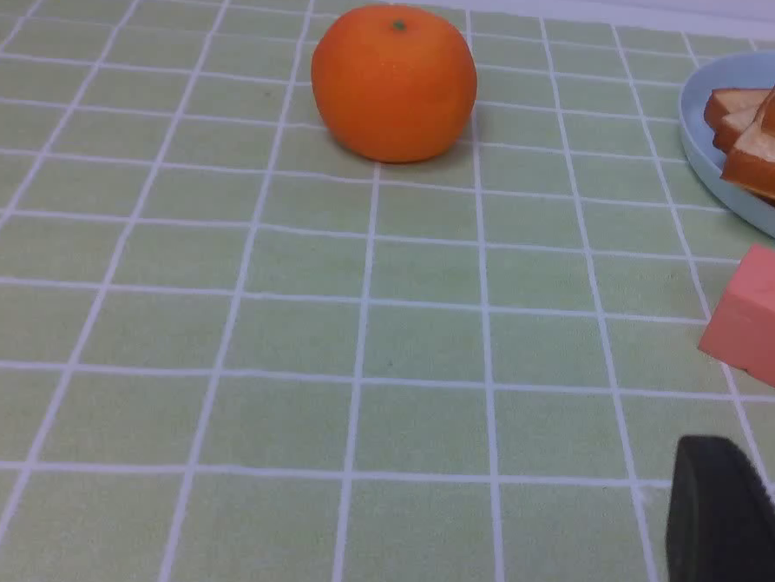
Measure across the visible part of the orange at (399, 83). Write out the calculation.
Physical size ≈ 7.3 cm
Endpoints: (312, 83), (476, 83)
Apparent size = 476 - 312 = 164 px
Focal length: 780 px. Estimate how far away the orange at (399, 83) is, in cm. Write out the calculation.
Distance = focal length * physical size / apparent size = 780 * 7.3 / 164 = 34.7 cm
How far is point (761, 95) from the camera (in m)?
0.42
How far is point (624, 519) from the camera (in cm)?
25.4
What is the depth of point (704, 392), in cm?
29.9
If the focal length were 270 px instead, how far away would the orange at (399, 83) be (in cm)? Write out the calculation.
Distance = focal length * physical size / apparent size = 270 * 7.3 / 164 = 12.0 cm
